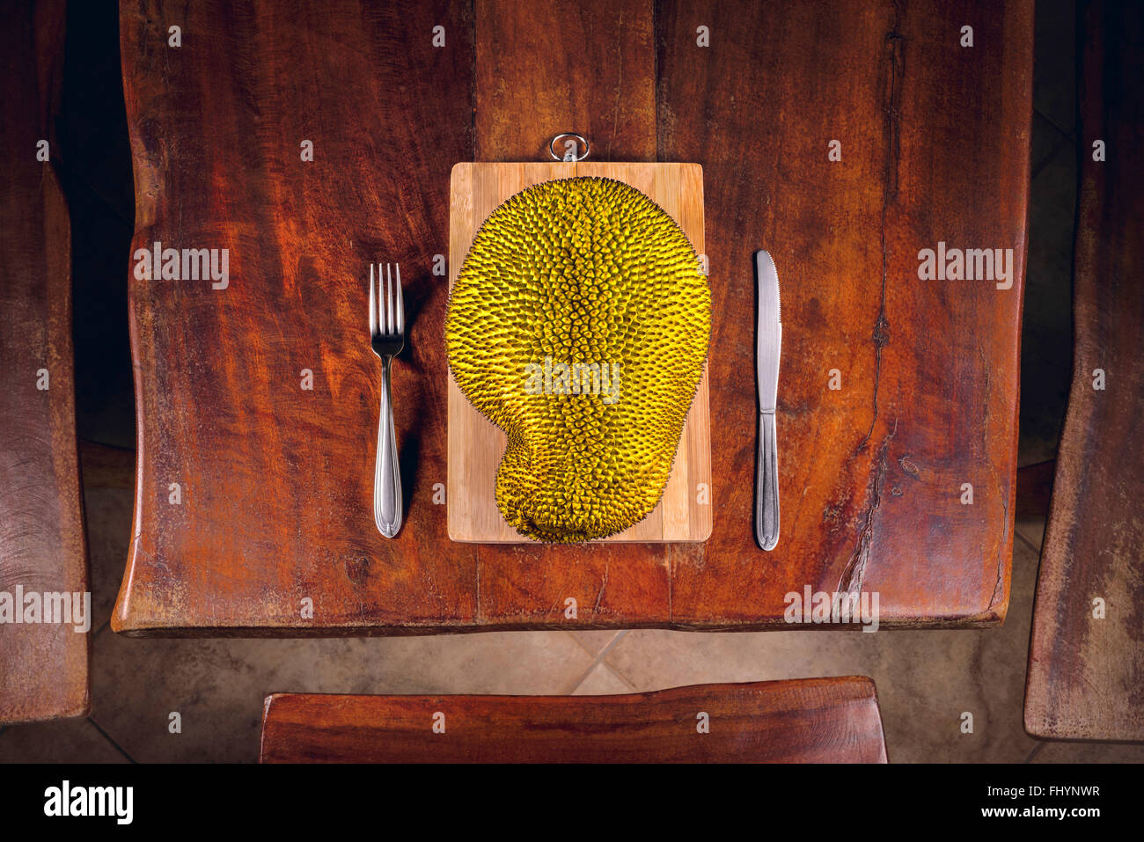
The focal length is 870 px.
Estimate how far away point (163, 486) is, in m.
0.673
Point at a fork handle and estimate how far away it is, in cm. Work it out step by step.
Location: (387, 467)
Edge pixels: (387, 357), (387, 536)
Apparent span = 536 − 357 = 179 px
Physical span ≈ 13.6 cm
Depth = focal length × physical span / apparent span = 870 × 13.6 / 179 = 66.1 cm
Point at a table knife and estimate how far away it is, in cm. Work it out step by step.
Location: (766, 400)
Edge pixels: (765, 252), (766, 549)
Apparent span = √((766 − 765)² + (549 − 252)²) = 297 px
Physical span ≈ 23.1 cm
Depth = focal length × physical span / apparent span = 870 × 23.1 / 297 = 67.7 cm
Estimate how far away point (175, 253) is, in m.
0.684
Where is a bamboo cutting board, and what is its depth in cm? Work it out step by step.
Location: (491, 439)
Edge pixels: (560, 161), (605, 539)
Apparent span = √((605 − 560)² + (539 − 161)²) = 381 px
Physical span ≈ 28.8 cm
Depth = focal length × physical span / apparent span = 870 × 28.8 / 381 = 65.8 cm
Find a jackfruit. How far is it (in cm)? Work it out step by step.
Location: (579, 353)
Edge pixels: (579, 178), (579, 541)
Apparent span = 541 − 178 = 363 px
Physical span ≈ 21.8 cm
Depth = focal length × physical span / apparent span = 870 × 21.8 / 363 = 52.2 cm
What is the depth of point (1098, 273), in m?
0.730
